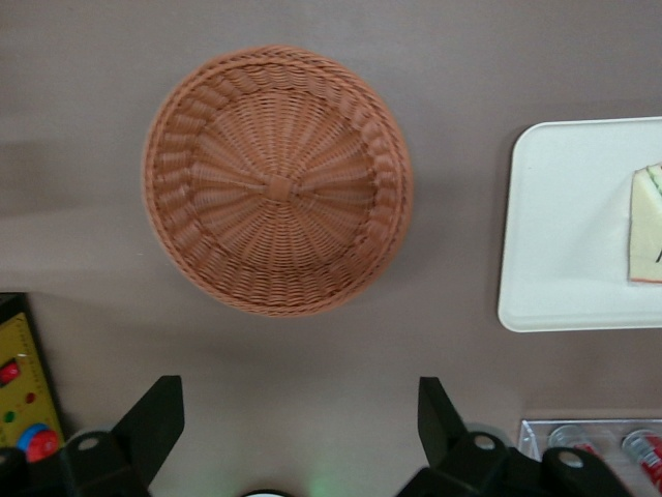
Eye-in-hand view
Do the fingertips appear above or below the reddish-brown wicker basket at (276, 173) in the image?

Below

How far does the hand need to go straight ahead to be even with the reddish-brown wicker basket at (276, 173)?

32.7 cm

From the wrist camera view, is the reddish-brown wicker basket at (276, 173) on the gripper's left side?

Yep

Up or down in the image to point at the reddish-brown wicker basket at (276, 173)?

Up

